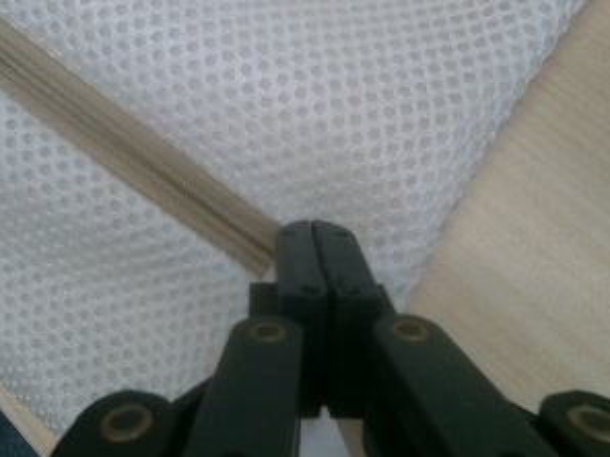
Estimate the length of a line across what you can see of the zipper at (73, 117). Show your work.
Physical size ~ 1.2 cm
Edge pixels: (62, 133), (94, 90)
Size in the image = sqrt((94 - 62)**2 + (133 - 90)**2) = 54 px
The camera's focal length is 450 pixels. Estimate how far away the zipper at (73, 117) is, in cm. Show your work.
Distance from the camera = focal length * physical size / size in the image = 450 * 1.2 / 54 = 10.0 cm
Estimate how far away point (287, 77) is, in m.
0.098
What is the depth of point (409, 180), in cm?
10.2
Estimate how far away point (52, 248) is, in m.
0.098
